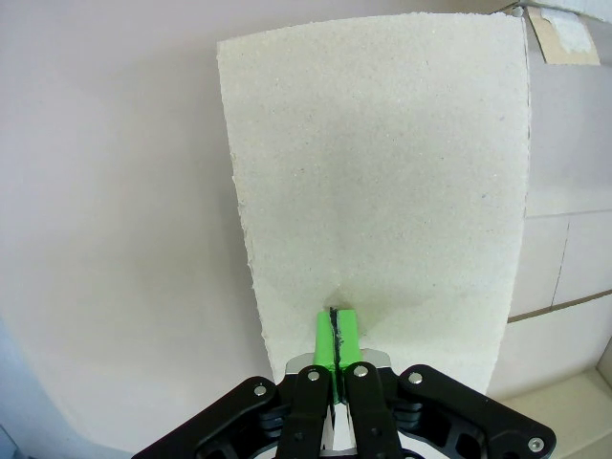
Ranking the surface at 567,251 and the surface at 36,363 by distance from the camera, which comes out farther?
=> The surface at 36,363 sits farther back.
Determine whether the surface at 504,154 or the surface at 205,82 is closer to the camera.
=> It's the surface at 504,154.
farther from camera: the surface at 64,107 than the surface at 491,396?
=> No.
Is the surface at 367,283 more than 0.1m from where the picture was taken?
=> Yes.
